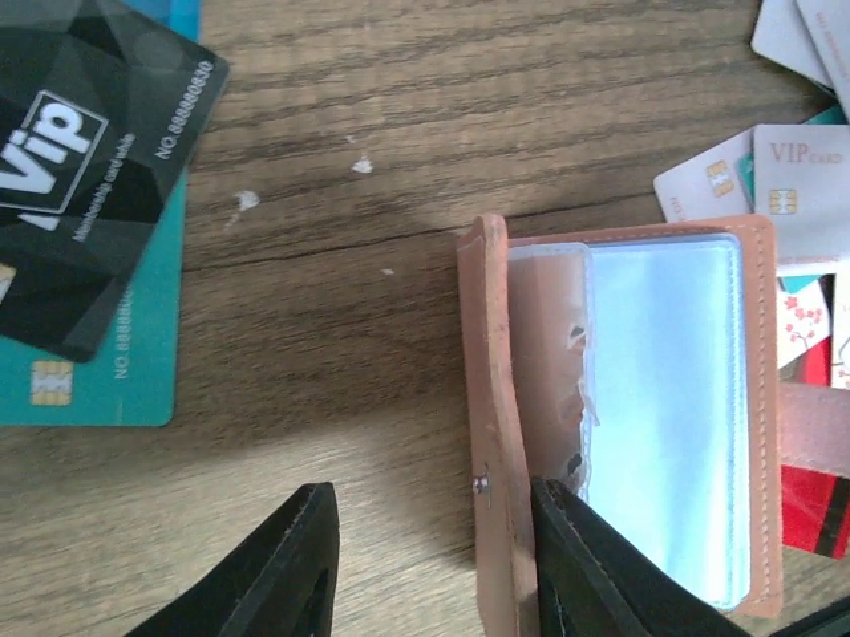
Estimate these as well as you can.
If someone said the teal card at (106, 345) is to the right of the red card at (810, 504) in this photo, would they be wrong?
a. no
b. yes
b
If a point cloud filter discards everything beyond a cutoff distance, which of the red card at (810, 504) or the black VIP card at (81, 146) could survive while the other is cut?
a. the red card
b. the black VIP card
b
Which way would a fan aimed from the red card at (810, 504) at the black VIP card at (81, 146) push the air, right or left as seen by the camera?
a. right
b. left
b
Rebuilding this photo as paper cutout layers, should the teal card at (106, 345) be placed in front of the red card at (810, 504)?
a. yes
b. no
a
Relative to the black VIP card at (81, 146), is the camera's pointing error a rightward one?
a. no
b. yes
b
